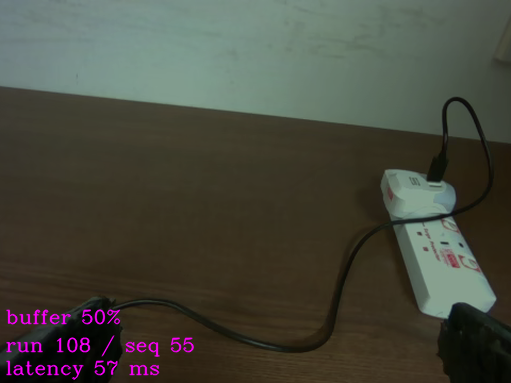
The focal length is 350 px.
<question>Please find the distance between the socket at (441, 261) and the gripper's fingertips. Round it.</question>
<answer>27 centimetres</answer>
